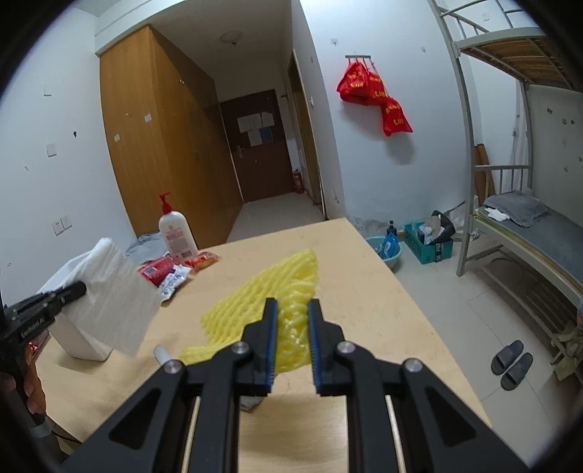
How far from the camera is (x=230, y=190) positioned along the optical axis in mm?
3357

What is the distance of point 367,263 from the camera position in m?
0.408

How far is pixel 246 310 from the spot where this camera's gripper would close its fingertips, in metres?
0.031

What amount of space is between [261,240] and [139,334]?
40.7 cm

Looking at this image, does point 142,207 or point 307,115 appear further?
point 307,115

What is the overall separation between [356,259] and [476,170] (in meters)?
1.197

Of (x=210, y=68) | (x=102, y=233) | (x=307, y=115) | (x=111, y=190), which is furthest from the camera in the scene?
(x=210, y=68)

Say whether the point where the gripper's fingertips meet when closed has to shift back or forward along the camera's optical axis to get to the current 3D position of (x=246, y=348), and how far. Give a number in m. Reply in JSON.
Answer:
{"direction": "back", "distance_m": 0.053}

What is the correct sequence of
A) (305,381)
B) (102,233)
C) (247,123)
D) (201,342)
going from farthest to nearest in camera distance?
(247,123), (102,233), (201,342), (305,381)

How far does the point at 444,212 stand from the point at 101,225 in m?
2.958

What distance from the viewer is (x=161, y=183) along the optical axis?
5.122 feet

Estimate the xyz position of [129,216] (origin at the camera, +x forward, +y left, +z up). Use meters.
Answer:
(1.648, 1.499, 0.288)

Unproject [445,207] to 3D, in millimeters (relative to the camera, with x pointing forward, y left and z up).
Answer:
(1721, -1442, 379)

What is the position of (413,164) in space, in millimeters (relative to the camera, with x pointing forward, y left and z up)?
(1535, -989, 681)

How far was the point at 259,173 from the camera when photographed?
13.239ft

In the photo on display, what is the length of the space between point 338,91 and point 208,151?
1923mm

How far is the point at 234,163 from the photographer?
3.908 m

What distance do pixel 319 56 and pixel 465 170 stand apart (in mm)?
1652

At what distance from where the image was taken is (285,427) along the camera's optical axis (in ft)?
0.565

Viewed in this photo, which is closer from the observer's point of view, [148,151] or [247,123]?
[148,151]

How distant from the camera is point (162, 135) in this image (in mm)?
1405

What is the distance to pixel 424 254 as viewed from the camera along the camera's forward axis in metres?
1.487

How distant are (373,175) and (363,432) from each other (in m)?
1.748

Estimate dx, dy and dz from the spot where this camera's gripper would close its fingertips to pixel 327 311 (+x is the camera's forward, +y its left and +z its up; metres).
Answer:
(0.191, -0.052, -0.058)

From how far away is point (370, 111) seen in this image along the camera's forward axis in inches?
52.99

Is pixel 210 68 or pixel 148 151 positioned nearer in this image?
pixel 148 151

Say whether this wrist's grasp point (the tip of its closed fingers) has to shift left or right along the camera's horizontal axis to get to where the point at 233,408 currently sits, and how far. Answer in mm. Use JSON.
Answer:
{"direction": "left", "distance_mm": 18}
